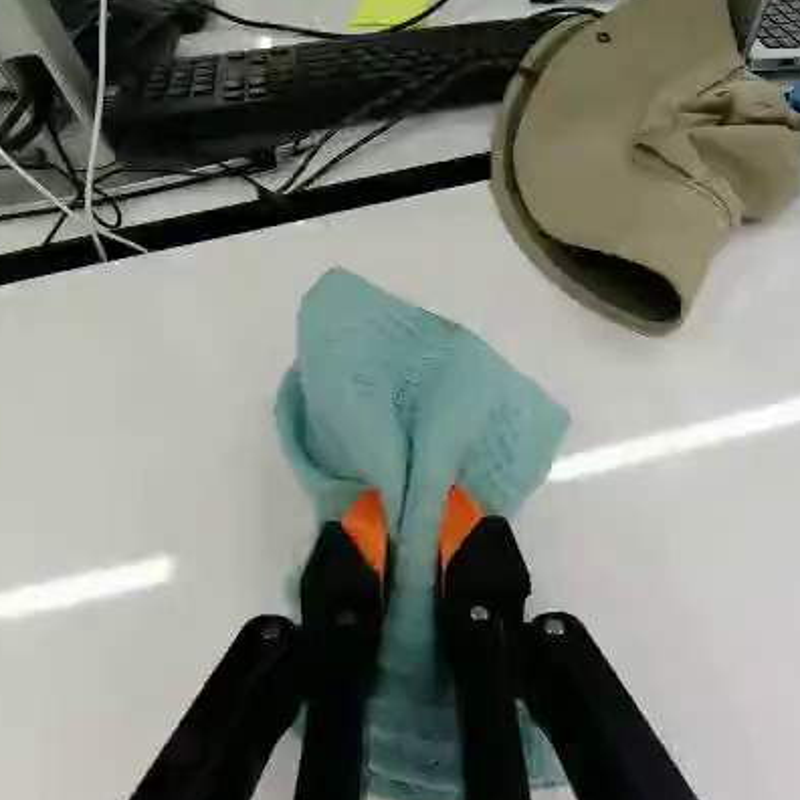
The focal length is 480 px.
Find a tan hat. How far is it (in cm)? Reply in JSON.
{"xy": [639, 142], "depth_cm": 32.3}
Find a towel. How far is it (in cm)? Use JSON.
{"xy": [401, 405], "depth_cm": 15.6}
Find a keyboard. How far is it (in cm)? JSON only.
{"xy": [235, 102], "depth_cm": 36.2}
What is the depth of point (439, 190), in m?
0.36
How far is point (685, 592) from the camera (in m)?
0.20
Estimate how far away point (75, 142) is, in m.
0.34
